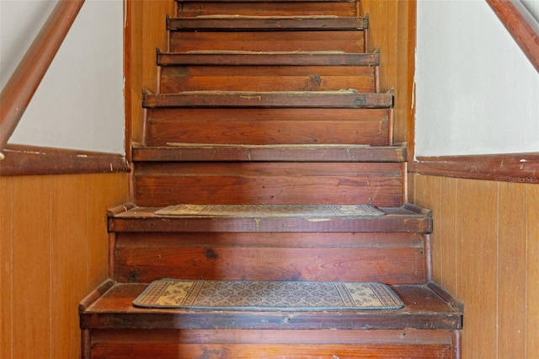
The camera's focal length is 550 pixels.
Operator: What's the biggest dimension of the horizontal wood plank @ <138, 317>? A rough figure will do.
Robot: Looks like 3 feet.
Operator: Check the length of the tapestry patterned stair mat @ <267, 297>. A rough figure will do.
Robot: Approximately 2 feet.
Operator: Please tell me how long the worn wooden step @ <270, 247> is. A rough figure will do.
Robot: Estimated 3 feet.
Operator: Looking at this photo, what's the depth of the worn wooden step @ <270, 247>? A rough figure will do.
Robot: Depth: 5 feet.
